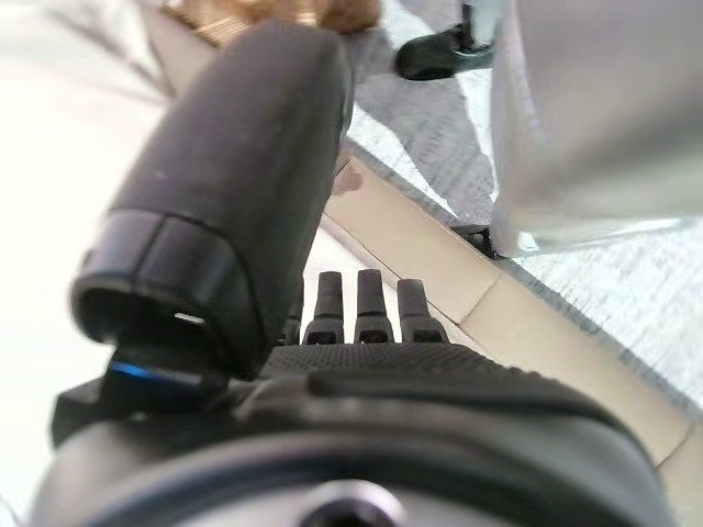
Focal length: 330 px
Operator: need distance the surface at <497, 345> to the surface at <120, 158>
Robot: 43.4 centimetres
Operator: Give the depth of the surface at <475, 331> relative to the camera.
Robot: 39.4 centimetres
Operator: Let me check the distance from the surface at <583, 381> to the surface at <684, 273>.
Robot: 31.4 centimetres
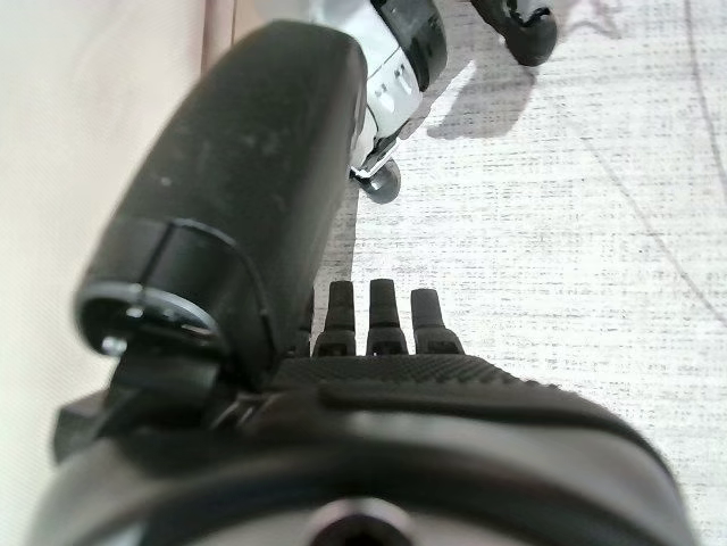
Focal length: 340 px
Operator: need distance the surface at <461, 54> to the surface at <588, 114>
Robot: 21.7 centimetres
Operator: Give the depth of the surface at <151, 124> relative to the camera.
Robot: 29.1 centimetres
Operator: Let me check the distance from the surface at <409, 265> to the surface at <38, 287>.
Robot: 50.1 centimetres
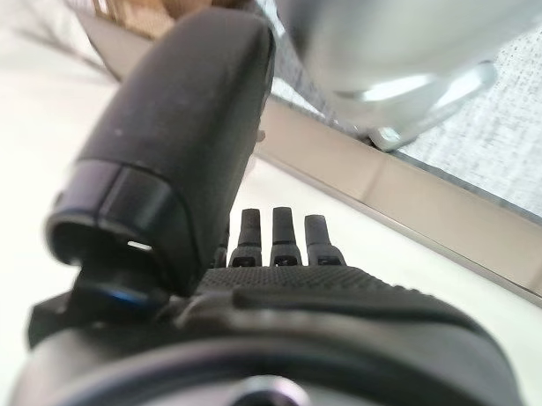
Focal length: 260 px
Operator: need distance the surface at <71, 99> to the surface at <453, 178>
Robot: 68.9 centimetres
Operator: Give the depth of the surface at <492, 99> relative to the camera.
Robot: 55.0 centimetres
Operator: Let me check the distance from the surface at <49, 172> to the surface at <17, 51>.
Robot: 24.7 centimetres
